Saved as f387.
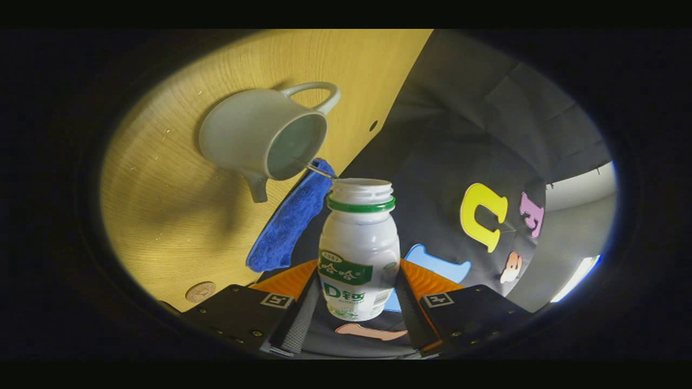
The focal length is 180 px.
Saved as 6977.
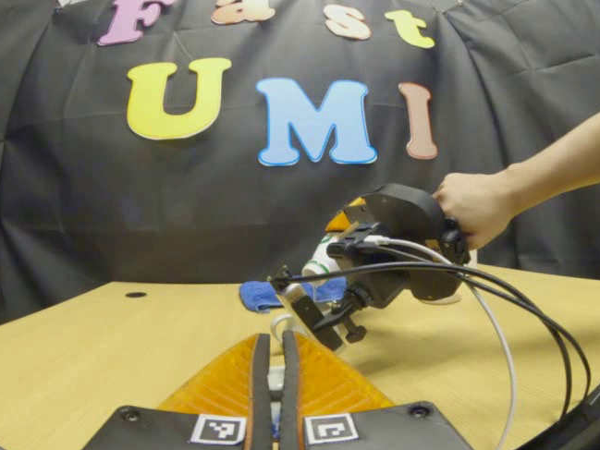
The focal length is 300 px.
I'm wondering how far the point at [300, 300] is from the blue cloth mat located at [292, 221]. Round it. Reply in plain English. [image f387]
Around 10 inches, point to point.
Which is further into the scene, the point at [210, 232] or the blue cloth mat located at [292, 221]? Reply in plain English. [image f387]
Looks like the blue cloth mat located at [292, 221].
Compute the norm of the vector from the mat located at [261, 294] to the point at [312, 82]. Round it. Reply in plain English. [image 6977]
About 31 inches, straight-line.
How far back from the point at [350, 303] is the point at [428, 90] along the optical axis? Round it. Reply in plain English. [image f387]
About 22 inches.
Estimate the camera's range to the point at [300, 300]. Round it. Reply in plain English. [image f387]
Approximately 3 inches.
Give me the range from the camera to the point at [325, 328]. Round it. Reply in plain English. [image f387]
17 inches or so.
